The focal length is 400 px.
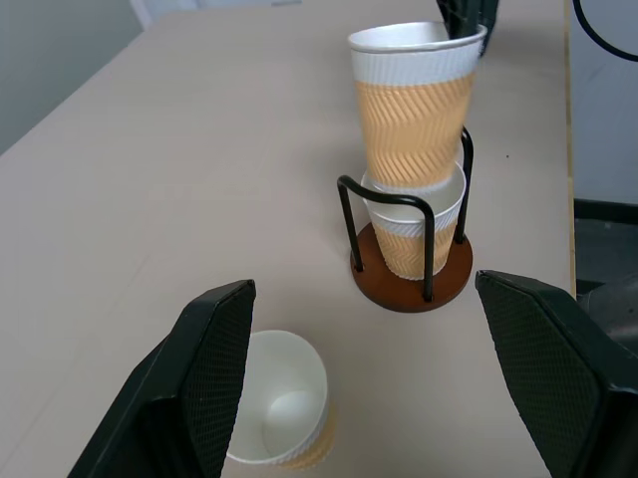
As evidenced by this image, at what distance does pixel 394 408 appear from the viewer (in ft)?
0.883

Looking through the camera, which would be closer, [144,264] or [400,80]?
[400,80]

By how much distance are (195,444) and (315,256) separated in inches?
11.46

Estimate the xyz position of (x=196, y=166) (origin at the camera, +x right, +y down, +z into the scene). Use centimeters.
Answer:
(-14.5, -8.8, 46.5)

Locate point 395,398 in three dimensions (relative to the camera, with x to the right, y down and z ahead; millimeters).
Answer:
(53, 111, 273)

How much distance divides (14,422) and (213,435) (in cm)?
35.7

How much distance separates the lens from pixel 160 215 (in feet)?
1.402

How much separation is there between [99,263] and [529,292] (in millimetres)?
424

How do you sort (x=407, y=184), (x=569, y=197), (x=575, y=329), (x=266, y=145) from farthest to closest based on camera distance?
(x=266, y=145) → (x=569, y=197) → (x=407, y=184) → (x=575, y=329)

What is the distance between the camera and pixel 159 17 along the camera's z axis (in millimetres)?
797

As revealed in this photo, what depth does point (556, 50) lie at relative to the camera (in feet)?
1.483

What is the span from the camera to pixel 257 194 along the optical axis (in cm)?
41.6

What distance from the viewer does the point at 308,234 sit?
1.218ft

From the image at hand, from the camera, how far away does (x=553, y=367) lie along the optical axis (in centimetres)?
7.1

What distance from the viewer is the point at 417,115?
0.650 ft

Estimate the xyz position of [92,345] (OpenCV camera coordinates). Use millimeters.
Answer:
(-204, 94, 349)

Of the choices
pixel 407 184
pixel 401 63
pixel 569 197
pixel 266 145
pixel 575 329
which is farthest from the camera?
pixel 266 145

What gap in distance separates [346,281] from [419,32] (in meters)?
0.195

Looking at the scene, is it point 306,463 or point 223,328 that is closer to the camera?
point 223,328

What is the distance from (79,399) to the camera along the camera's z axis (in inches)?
12.60

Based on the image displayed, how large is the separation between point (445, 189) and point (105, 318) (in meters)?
0.319

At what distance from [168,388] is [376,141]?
7.38 inches

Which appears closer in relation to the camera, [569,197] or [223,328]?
[223,328]
